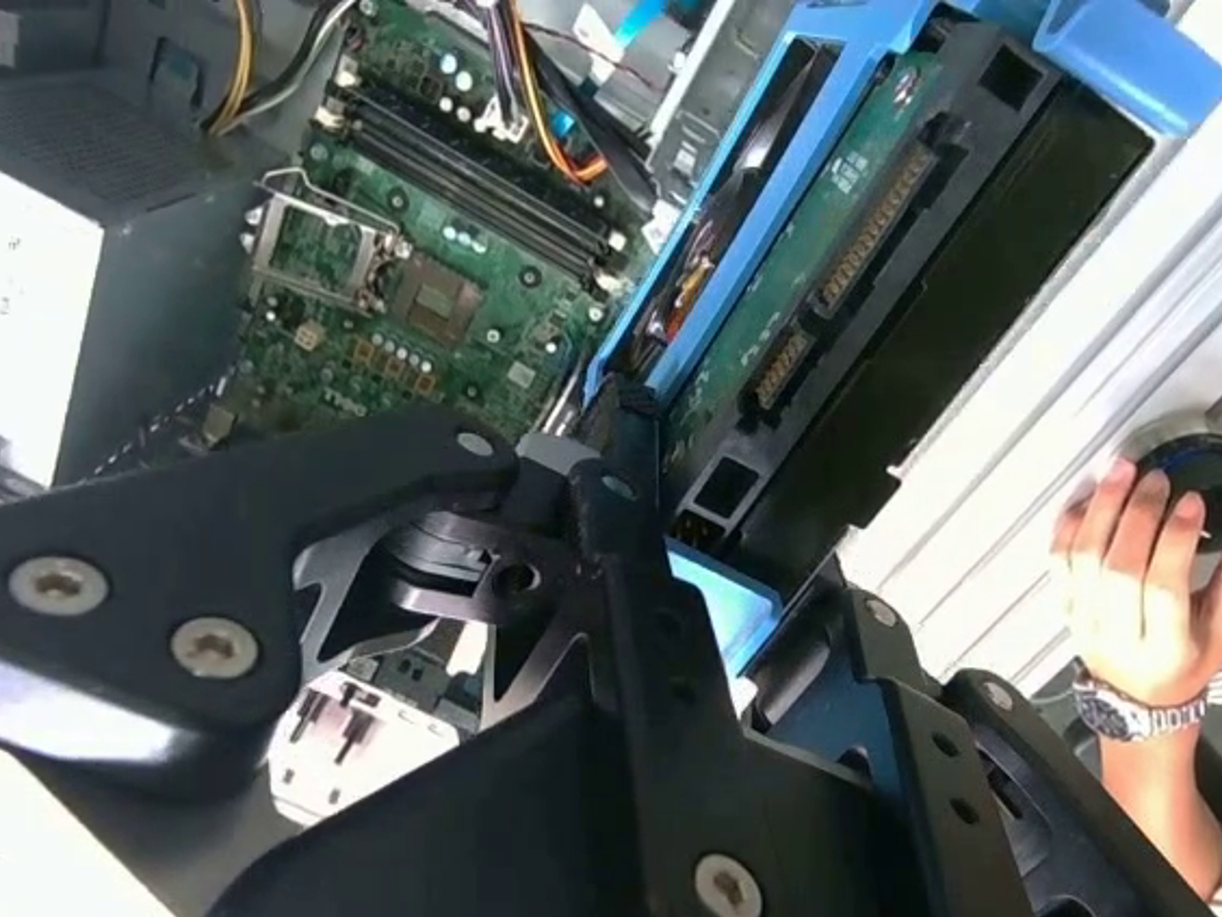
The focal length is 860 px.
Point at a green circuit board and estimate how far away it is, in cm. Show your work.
Position in the image: (830, 207)
Edges: (667, 470), (930, 54)
Size in pixels = sqrt((930 - 667)**2 + (470 - 54)**2) = 492 px
Real size ~ 6.7 cm
Depth = focal length * real size / size in pixels = 860 * 6.7 / 492 = 11.7 cm
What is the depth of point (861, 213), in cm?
11.0
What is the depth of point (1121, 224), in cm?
42.1
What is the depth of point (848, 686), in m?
0.112
